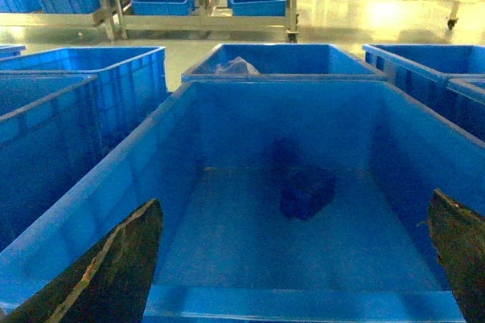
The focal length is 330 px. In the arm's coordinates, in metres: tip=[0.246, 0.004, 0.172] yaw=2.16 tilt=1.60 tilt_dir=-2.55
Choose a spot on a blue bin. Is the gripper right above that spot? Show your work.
Blue bin: at (97, 203)
Where the gripper would land: below the picture
Gap right in the picture ≈ -0.126 m
Gap up in the picture ≈ 0.101 m
Picture right, in the arm's axes = (cos(yaw), sin(yaw)) = (cos(2.16), sin(2.16)) = (-0.556, 0.831)
Picture up, in the arm's axes = (-sin(yaw), cos(yaw)) = (-0.831, -0.556)
Move = gap right × picture right + gap up × picture up = -0.126 × (-0.556, 0.831) + 0.101 × (-0.831, -0.556) = (-0.014, -0.161) m
Target = tip + move = (0.246, 0.004) + (-0.014, -0.161) = (0.232, -0.157) m
Distance to move = √((-0.014)² + (-0.161)²) = 0.162 m
Lined up (within 0.02 m)? 0.162 ≥ 0.02, so no
